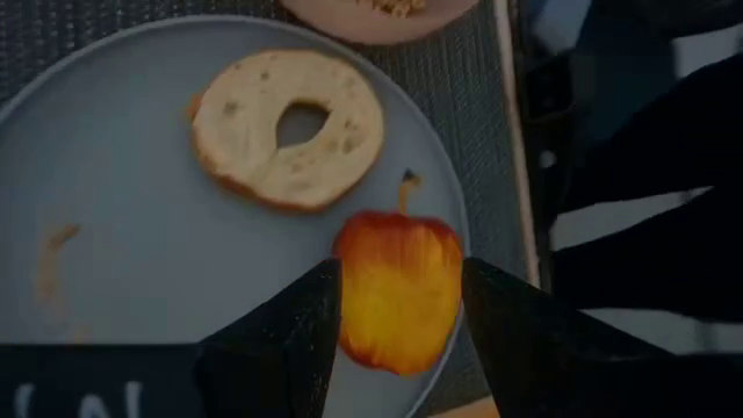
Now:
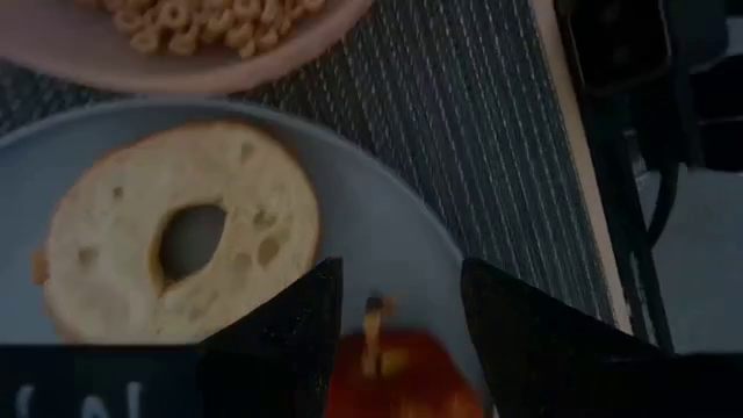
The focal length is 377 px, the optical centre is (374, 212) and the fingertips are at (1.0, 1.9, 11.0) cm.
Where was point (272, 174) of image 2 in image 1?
[360, 101]
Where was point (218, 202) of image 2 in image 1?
[326, 103]
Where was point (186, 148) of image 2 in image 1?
[315, 65]
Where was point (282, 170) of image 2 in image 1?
[367, 101]
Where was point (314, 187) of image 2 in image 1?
[379, 119]
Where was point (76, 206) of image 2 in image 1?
[236, 74]
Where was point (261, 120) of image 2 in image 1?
[363, 68]
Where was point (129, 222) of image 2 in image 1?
[268, 96]
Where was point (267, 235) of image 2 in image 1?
[351, 135]
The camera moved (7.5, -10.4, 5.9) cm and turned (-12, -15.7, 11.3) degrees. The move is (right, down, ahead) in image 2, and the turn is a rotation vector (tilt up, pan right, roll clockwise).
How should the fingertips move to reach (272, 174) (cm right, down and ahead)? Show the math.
In image 1: (360, 101)
Lens distortion: small
Corrected for the turn = (360, 101) rotated by (12, 15.7, -11.3) degrees = (435, 0)
Disparity in y = 0 - 174 = -174 px
Pixels from centre = 0 - 212 = -212 px
Depth = (focal length * move down - pixels from centre * move ahead) / disparity = (377 * (-10.4) - (-212) * 5.9) / (-174) = (-3920.8 - (-1250.8)) / (-174) = -2670 / (-174) = 15.3 cm
Right of the camera = (x - centre x) * depth / focal length = (272 - 374) * 15.3 / 377 = -4.1 cm
Down from the camera = (y - centre y) * depth / focal length = (174 - 212) * 15.3 / 377 = -1.5 cm
From the fingertips = (right, down, depth) - fingertips = (-4.1, -1.5, 15.3) - (1.0, 1.9, 11.0) = (-5.1, -3.4, 4.3) cm
Is that point where the fingertips would close? no
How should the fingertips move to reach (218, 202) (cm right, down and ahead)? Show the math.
In image 1: (326, 103)
Lens distortion: small
Corrected for the turn = (326, 103) rotated by (12, 15.7, -11.3) degrees = (399, 14)
Disparity in y = 14 - 202 = -188 px
Pixels from centre = 14 - 212 = -198 px
Depth = (focal length * move down - pixels from centre * move ahead) / disparity = (377 * (-10.4) - (-198) * 5.9) / (-188) = (-3920.8 - (-1168.2)) / (-188) = -2752.6 / (-188) = 14.6 cm
Right of the camera = (x - centre x) * depth / focal length = (218 - 374) * 14.6 / 377 = -6.0 cm
Down from the camera = (y - centre y) * depth / focal length = (202 - 212) * 14.6 / 377 = -0.4 cm
From the fingertips = (right, down, depth) - fingertips = (-6.0, -0.4, 14.6) - (1.0, 1.9, 11.0) = (-7.0, -2.3, 3.6) cm
Is that point where the fingertips would close? no
